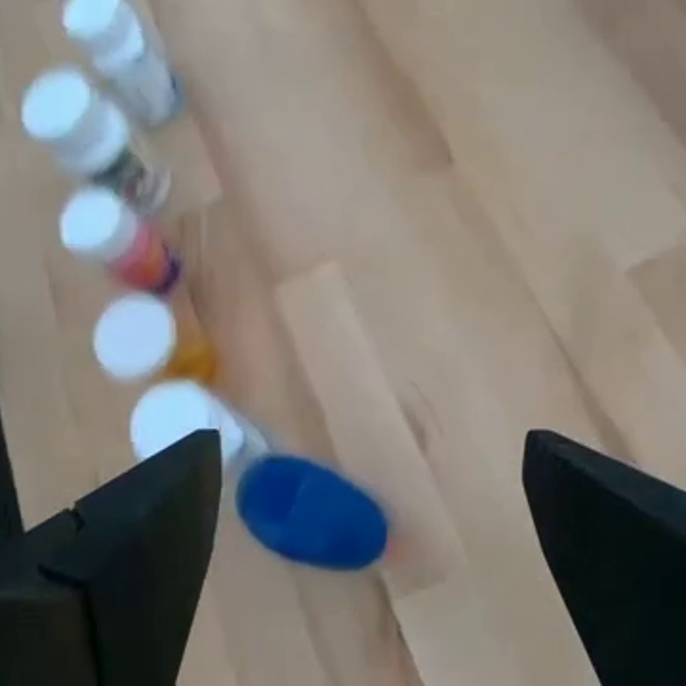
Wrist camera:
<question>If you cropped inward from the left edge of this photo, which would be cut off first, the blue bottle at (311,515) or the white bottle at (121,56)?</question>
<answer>The white bottle.</answer>
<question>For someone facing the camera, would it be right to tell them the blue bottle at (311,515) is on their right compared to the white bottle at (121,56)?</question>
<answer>No.</answer>
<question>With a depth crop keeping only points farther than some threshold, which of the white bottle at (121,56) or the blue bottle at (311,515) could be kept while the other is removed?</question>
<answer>The white bottle.</answer>
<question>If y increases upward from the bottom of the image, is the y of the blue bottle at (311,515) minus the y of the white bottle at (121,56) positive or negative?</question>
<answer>Negative.</answer>
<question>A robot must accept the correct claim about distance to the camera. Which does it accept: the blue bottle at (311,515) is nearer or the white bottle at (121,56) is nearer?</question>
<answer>The blue bottle is nearer.</answer>
